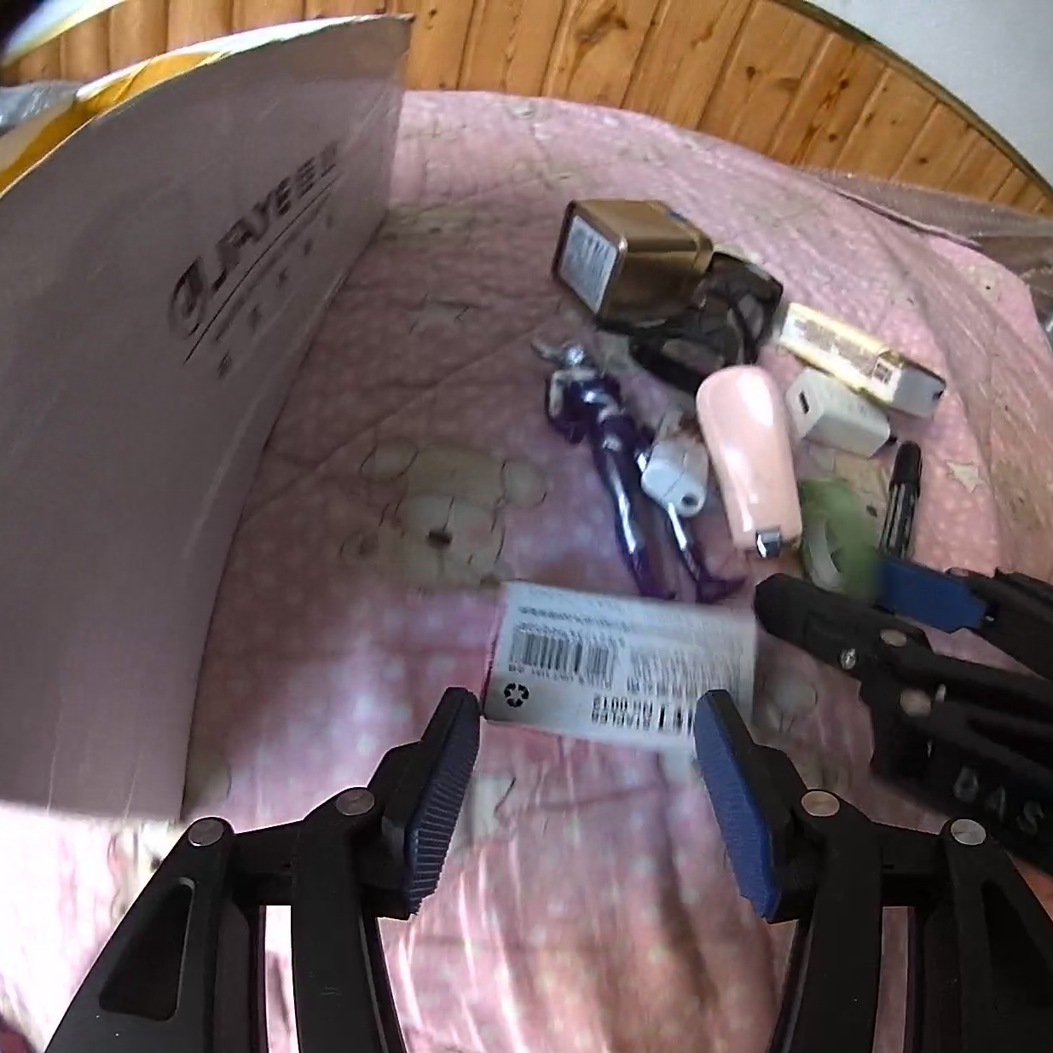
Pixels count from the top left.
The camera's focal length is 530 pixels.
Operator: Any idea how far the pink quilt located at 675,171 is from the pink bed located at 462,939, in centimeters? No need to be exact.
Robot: About 50 cm.
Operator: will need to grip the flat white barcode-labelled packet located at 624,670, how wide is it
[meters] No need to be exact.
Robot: About 0.04 m.
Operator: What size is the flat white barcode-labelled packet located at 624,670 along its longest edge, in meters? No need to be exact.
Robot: About 0.07 m.
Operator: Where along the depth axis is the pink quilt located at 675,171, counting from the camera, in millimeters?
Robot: About 349 mm.
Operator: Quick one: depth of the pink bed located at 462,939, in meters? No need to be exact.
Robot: About 0.10 m.
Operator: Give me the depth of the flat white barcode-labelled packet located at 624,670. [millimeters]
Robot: About 128 mm.
